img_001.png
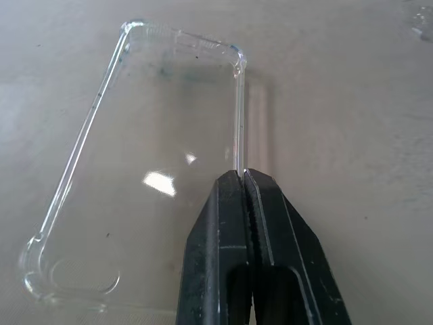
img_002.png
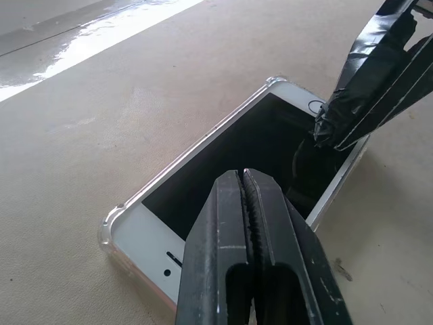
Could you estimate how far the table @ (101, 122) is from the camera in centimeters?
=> 13.0 cm, roughly.
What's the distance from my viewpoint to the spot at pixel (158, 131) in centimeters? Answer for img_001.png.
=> Around 11.7 cm.
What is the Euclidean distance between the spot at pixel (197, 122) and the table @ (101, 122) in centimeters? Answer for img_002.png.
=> Estimated: 4.7 cm.
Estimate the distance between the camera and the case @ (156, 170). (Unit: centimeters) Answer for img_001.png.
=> That's 10.8 cm.
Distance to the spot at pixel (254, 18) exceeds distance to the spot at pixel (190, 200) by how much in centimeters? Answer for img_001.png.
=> About 5.4 cm further away.
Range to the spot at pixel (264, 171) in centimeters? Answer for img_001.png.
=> I'd estimate 10.6 cm.
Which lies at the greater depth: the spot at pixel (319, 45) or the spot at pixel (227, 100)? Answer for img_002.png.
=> My answer is the spot at pixel (319, 45).
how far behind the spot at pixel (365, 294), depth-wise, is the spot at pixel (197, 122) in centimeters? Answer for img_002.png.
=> Close to 4.3 cm.
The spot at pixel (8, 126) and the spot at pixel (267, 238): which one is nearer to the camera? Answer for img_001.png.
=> The spot at pixel (267, 238) is nearer.
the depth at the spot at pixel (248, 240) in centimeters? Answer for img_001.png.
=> It's about 6.4 cm away.
